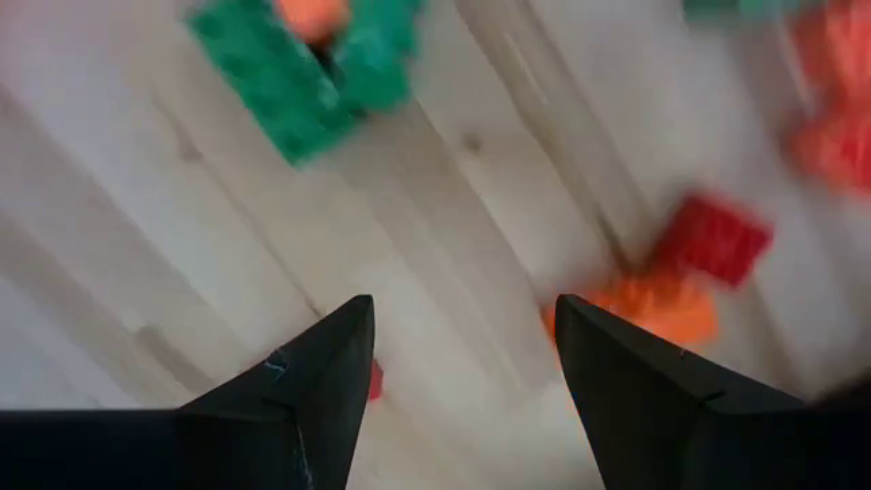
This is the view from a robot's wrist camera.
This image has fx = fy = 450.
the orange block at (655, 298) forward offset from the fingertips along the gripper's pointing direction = 6.5 centimeters
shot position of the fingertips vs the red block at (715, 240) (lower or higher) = Lower
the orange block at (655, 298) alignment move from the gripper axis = Right by 8.0 centimeters / down by 2.9 centimeters
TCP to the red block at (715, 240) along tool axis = 7.0 centimeters
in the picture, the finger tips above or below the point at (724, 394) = Above
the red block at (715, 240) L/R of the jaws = Right
